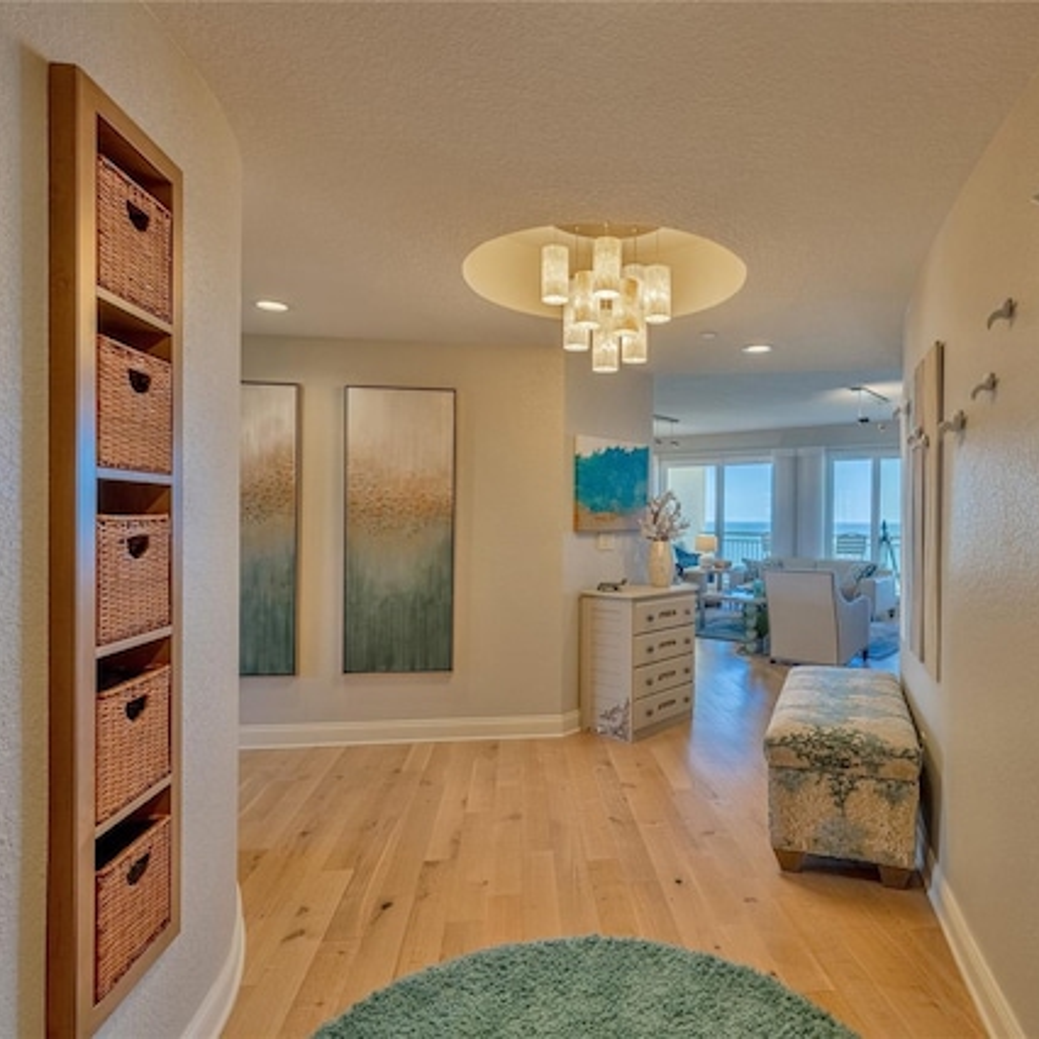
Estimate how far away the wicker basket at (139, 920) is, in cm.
132.2
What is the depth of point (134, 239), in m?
1.31
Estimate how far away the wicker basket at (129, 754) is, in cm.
131.9
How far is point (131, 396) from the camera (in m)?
1.31
